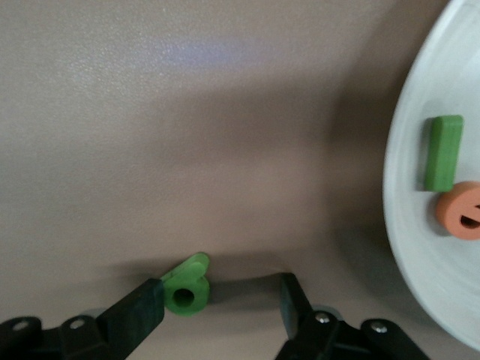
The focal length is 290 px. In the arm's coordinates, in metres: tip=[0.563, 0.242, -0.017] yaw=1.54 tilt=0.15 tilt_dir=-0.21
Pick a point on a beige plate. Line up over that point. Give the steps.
Beige plate: pixel (420, 255)
Spot straight below the gripper: (222, 286)
Gap right in the picture: about 0.089 m
Gap up in the picture: about 0.036 m
Picture right, in the arm's axes = (cos(yaw), sin(yaw)) = (cos(1.54), sin(1.54)) = (0.031, 1.000)
Picture up, in the arm's axes = (-sin(yaw), cos(yaw)) = (-1.000, 0.031)
Move = gap right * picture right + gap up * picture up = 0.089 * (0.031, 1.000) + 0.036 * (-1.000, 0.031) = (-0.033, 0.090) m
Target = tip + move = (0.563, 0.242) + (-0.033, 0.090) = (0.530, 0.332) m
Length of the move = sqrt((-0.033)^2 + 0.090^2) = 0.096 m
Lined up already (within 0.02 m)? 0.096 >= 0.02, so no
